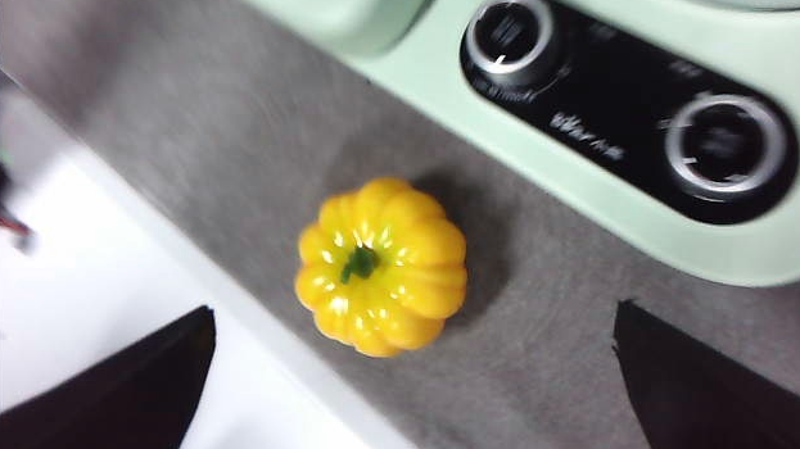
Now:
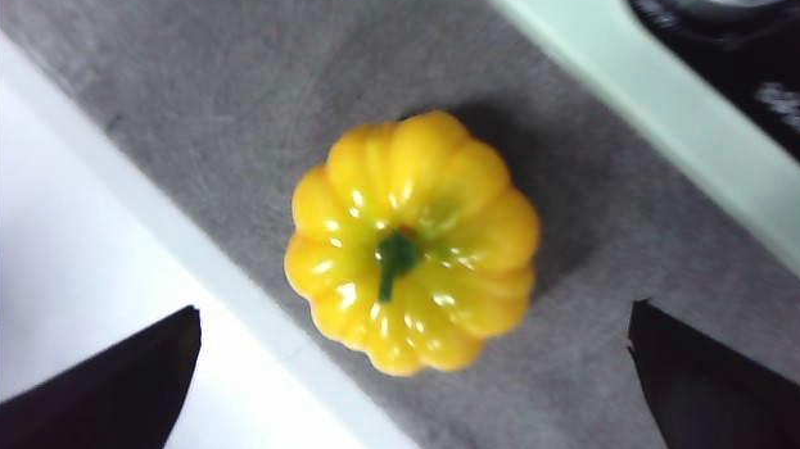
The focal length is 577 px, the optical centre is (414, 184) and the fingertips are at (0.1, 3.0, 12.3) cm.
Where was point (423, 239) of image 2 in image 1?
[377, 250]
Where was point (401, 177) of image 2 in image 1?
[360, 215]
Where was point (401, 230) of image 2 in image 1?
[362, 247]
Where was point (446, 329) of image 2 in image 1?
[401, 314]
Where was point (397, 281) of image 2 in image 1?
[364, 283]
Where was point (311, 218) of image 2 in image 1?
[312, 252]
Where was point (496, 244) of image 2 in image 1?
[426, 248]
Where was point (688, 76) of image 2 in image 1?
[515, 120]
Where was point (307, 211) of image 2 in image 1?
[309, 249]
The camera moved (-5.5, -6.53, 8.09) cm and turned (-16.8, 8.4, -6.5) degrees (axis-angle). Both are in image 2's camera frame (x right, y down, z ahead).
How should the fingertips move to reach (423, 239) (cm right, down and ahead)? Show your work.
In image 1: (377, 250)
Lens distortion: small
Without the rotation = (377, 250) rotated by (16.8, -8.4, 6.5) degrees = (292, 69)
Parallax in y = 69 - 239 = -170 px
Pixels from centre = 69 - 184 = -115 px
Depth = (focal length * move down - pixels from centre * move ahead) / parallax = (577 * (-6.53) - (-115) * 8.09) / (-170) = (-3767.81 - (-930.35)) / (-170) = -2837.46 / (-170) = 16.7 cm
Right of the camera = (x - centre x) * depth / focal length = (423 - 414) * 16.7 / 577 = 0.3 cm
Down from the camera = (y - centre y) * depth / focal length = (239 - 184) * 16.7 / 577 = 1.6 cm
From the fingertips = (right, down, depth) - fingertips = (0.3, 1.6, 16.7) - (0.1, 3.0, 12.3) = (0.2, -1.4, 4.4) cm
If I closed now, would that point be between the fingertips? no
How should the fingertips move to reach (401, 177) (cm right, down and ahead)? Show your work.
In image 1: (360, 215)
Lens distortion: small
Without the rotation = (360, 215) rotated by (16.8, -8.4, 6.5) degrees = (276, 30)
Parallax in y = 30 - 177 = -147 px
Pixels from centre = 30 - 184 = -154 px
Depth = (focal length * move down - pixels from centre * move ahead) / parallax = (577 * (-6.53) - (-154) * 8.09) / (-147) = (-3767.81 - (-1245.86)) / (-147) = -2521.95 / (-147) = 17.2 cm
Right of the camera = (x - centre x) * depth / focal length = (401 - 414) * 17.2 / 577 = -0.4 cm
Down from the camera = (y - centre y) * depth / focal length = (177 - 184) * 17.2 / 577 = -0.2 cm
From the fingertips = (right, down, depth) - fingertips = (-0.4, -0.2, 17.2) - (0.1, 3.0, 12.3) = (-0.5, -3.2, 4.9) cm
If I closed now, would that point be between the fingertips? no
